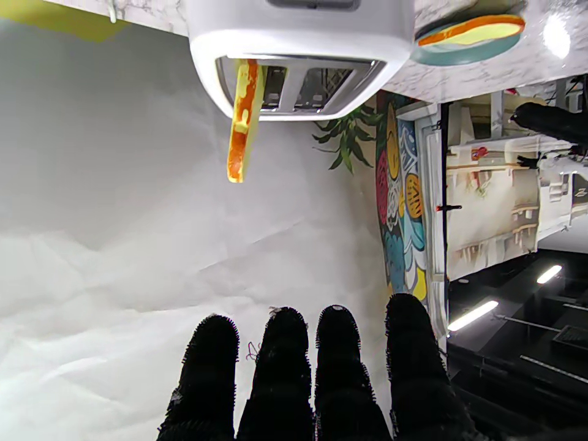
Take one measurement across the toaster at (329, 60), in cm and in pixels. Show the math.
Physical size ≈ 12.4 cm
Edge pixels: (193, 60), (406, 60)
Size in the image = 406 − 193 = 213 px
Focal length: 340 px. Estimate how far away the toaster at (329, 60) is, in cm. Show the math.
Distance = focal length × physical size / size in the image = 340 × 12.4 / 213 = 19.8 cm
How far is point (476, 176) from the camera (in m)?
3.189
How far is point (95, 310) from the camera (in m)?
0.574
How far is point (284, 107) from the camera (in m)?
0.326
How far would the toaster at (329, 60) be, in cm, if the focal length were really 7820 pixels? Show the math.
Distance = focal length × physical size / size in the image = 7820 × 12.4 / 213 = 455.2 cm
